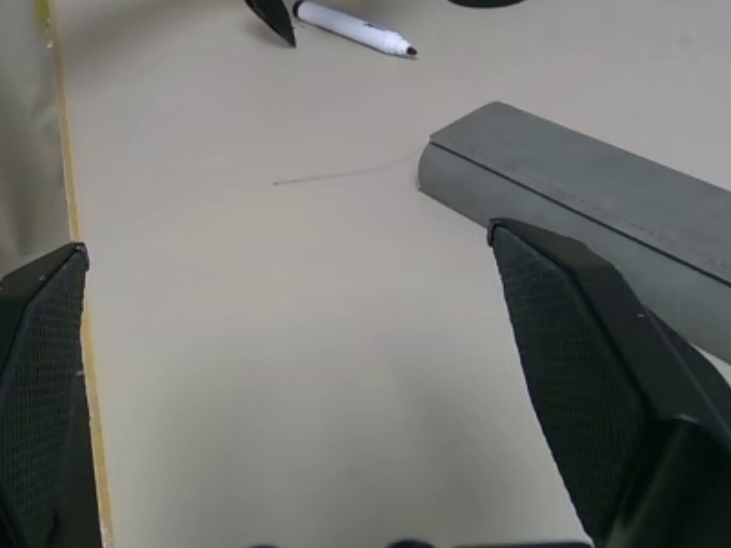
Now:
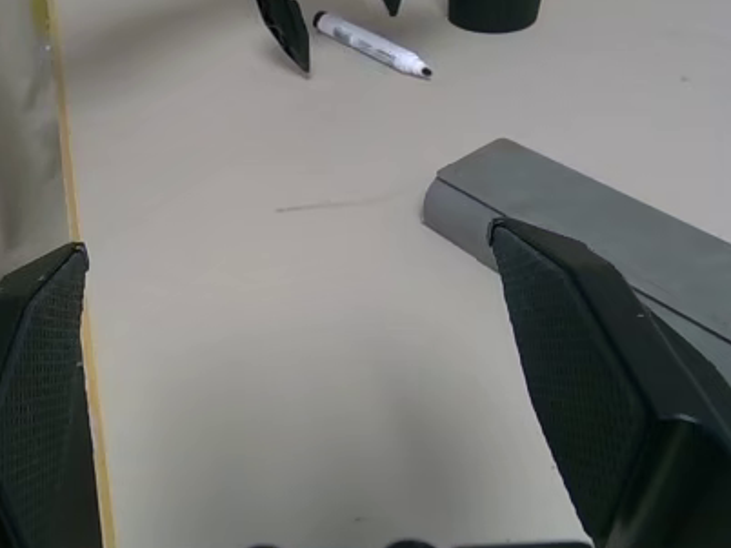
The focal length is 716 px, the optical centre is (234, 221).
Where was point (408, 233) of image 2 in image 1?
[404, 203]
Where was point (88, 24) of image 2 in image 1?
[85, 18]
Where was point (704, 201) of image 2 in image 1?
[704, 156]
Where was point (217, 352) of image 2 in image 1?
[208, 319]
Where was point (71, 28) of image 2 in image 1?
[66, 20]
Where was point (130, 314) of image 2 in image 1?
[122, 287]
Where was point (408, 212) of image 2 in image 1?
[403, 179]
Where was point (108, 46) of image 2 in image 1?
[105, 38]
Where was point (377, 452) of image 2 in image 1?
[368, 409]
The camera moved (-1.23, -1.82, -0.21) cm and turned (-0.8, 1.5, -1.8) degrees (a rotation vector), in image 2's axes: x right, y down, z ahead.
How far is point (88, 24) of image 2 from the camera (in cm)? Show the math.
Match in image 1: (85, 18)
Lens distortion: small
Corrected for the turn = (85, 18) rotated by (0.8, -1.5, 1.8) degrees = (71, 1)
Disparity in y = 1 - 24 = -23 px
Pixels from centre = 1 - 221 = -220 px
Depth = (focal length × move down - pixels from centre × move ahead) / disparity = (716 × (-1.82) - (-220) × (-0.21)) / (-23) = (-1303.12 - 46.2) / (-23) = -1349.32 / (-23) = 58.7 cm
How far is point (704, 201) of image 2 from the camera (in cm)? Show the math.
Match in image 1: (704, 156)
Lens distortion: too large to triangulate
Depth ≈ 33.3 cm
